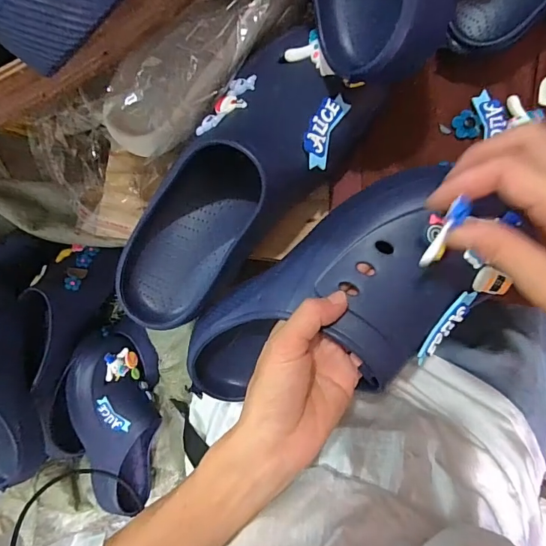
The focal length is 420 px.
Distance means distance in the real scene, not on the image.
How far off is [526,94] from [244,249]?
0.291 meters

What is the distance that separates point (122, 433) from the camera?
673mm

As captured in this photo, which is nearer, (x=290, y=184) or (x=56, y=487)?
(x=290, y=184)

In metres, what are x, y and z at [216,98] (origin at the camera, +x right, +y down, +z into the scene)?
(-0.045, -0.139, 0.337)

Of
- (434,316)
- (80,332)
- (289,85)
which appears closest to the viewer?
(434,316)

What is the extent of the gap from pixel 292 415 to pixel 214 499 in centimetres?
7.8

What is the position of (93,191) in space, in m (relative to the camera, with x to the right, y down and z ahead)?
(-0.171, -0.078, 0.407)

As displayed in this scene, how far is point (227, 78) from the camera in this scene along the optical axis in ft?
1.105

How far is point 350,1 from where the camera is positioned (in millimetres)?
288

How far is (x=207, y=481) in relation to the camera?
0.898 ft

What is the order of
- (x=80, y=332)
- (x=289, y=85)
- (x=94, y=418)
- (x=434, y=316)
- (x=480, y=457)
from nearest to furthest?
(x=434, y=316) < (x=289, y=85) < (x=480, y=457) < (x=94, y=418) < (x=80, y=332)

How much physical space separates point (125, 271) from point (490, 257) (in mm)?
286

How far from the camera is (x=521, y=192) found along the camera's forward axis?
0.661 feet

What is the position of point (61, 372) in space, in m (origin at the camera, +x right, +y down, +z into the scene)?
(-0.355, 0.166, 0.726)

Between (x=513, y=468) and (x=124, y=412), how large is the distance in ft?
1.785

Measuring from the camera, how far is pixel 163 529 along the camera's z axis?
287 millimetres

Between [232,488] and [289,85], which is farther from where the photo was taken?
[289,85]

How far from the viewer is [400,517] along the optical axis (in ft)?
1.091

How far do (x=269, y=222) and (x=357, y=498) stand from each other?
0.235 metres

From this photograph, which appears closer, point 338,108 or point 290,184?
point 338,108

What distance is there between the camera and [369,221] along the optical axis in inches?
11.90

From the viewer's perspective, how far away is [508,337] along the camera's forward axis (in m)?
0.472

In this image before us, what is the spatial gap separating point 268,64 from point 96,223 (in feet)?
0.711
